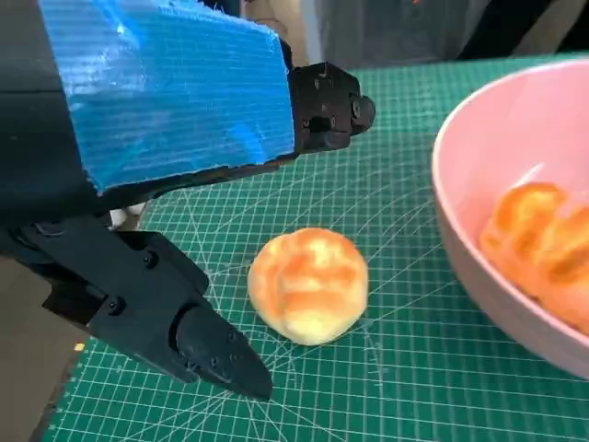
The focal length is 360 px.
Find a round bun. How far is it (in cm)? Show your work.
Location: (309, 285)
Edge pixels: (248, 286), (367, 286)
Size in the image = 367 - 248 = 119 px
True size ≈ 7.5 cm
Distance = focal length · true size / size in the image = 360 · 7.5 / 119 = 22.7 cm
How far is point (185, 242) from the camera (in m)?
0.309
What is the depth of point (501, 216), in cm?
22.5
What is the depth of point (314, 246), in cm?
22.3
